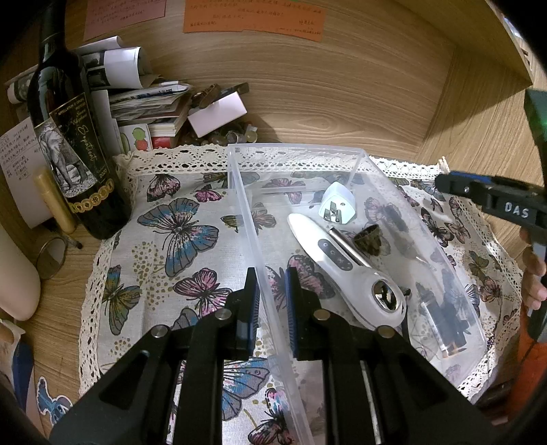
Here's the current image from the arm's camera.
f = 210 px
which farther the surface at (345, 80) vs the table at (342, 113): The table at (342, 113)
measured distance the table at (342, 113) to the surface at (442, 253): 302 millimetres
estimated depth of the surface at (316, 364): 136 millimetres
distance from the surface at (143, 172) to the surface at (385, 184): 287 millimetres
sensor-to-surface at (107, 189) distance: 169 millimetres
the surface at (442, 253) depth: 136 millimetres
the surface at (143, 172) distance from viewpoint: 224 millimetres
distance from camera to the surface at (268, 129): 341 millimetres
